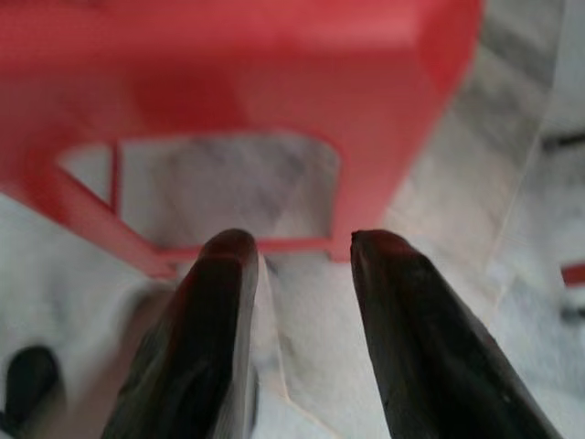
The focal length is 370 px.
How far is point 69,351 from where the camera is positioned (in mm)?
531

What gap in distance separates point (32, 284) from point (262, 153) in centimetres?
40.2

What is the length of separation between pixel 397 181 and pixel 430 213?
34.4cm

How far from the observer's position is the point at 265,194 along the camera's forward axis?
1.935 ft

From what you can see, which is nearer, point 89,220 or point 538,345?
point 89,220

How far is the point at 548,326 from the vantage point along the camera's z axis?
21.92 inches

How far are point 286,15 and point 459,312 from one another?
12.0cm

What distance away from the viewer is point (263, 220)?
58.0 centimetres

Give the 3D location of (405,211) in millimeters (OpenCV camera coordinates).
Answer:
(185, -7, 591)

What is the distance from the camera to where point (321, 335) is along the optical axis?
0.547 m

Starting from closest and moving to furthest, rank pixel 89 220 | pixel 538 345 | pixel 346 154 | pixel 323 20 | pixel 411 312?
pixel 411 312, pixel 323 20, pixel 346 154, pixel 89 220, pixel 538 345

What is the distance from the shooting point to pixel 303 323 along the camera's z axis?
550mm

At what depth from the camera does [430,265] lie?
7.1cm

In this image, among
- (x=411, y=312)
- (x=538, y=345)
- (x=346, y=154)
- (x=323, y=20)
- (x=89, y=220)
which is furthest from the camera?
(x=538, y=345)

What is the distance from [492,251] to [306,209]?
30.2cm

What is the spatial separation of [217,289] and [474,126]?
668 mm

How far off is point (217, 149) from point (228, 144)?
0.019 m

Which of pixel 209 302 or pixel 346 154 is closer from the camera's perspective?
pixel 209 302

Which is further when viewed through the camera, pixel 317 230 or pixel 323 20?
pixel 317 230

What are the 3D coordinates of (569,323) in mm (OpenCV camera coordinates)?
(427, 164, 558)

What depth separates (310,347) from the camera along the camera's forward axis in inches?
21.39

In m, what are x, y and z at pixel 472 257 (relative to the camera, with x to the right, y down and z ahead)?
(0.286, 0.065, 0.577)

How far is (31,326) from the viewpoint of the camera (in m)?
0.538
